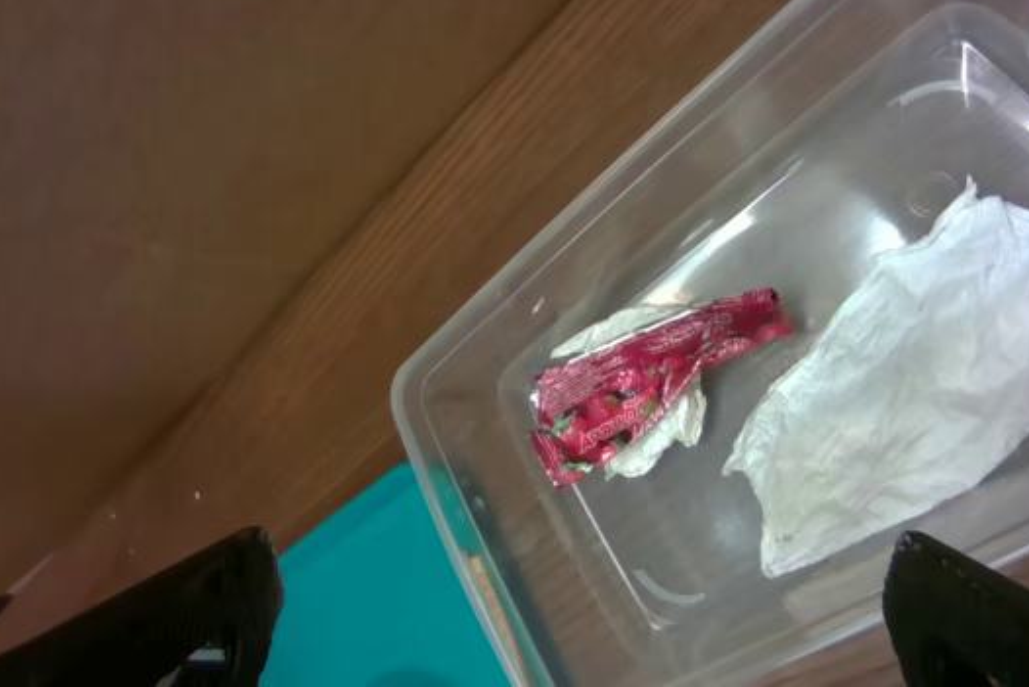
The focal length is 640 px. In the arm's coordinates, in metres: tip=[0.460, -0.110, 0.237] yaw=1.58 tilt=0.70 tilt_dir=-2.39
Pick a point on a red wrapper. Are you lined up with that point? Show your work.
Red wrapper: at (605, 394)
Spot straight below the gripper: (825, 439)
Error right in the picture ≈ -0.099 m
Error up in the picture ≈ 0.020 m
Picture right, in the arm's axes = (cos(yaw), sin(yaw)) = (cos(1.58), sin(1.58)) = (-0.009, 1.000)
Picture up, in the arm's axes = (-sin(yaw), cos(yaw)) = (-1.000, -0.009)
Move = error right × picture right + error up × picture up = -0.099 × (-0.009, 1.000) + 0.020 × (-1.000, -0.009) = (-0.019, -0.099) m
Goal = tip + move = (0.460, -0.110) + (-0.019, -0.099) = (0.441, -0.209) m
Distance to move = √((-0.019)² + (-0.099)²) = 0.101 m
Lined up (within 0.02 m)? 0.101 ≥ 0.02, so no
